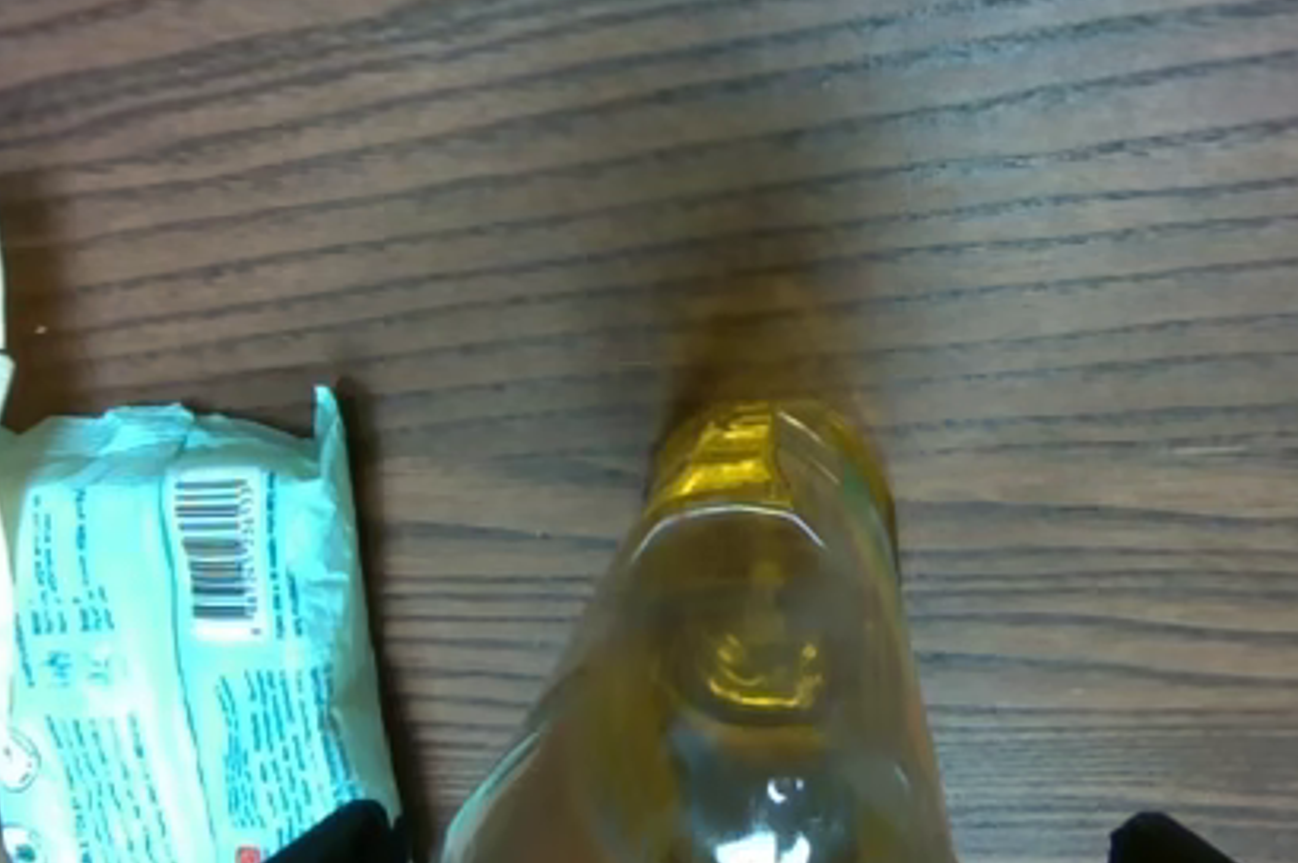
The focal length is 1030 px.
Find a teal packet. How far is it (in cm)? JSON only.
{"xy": [198, 724], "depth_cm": 18.0}
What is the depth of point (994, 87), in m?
0.170
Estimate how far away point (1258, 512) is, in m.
0.188
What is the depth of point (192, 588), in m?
0.172
